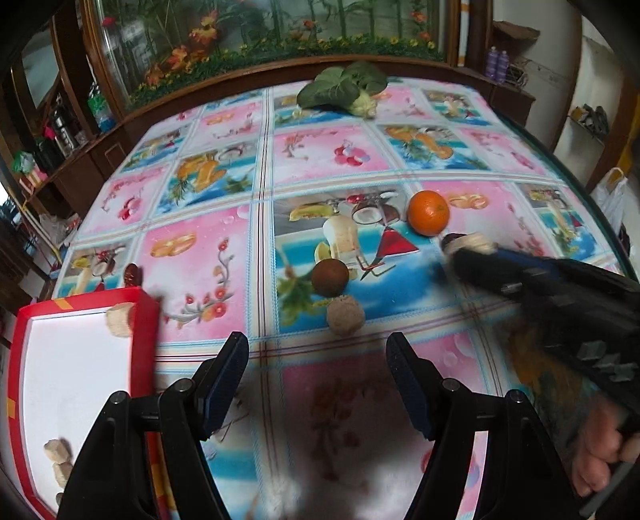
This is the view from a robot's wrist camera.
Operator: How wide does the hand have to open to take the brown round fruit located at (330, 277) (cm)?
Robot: I'd estimate 2.4 centimeters.
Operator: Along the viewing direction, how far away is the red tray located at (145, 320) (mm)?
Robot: The depth is 143 millimeters.
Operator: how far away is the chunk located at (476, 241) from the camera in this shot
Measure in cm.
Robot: I'd estimate 11.4 centimeters.
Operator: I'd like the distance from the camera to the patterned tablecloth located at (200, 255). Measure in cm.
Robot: The patterned tablecloth located at (200, 255) sits about 19.4 centimeters away.
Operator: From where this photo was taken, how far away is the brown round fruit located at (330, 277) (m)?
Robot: Estimated at 0.148 meters.
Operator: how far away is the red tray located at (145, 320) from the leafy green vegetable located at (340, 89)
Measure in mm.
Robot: I'd say 373 millimeters.
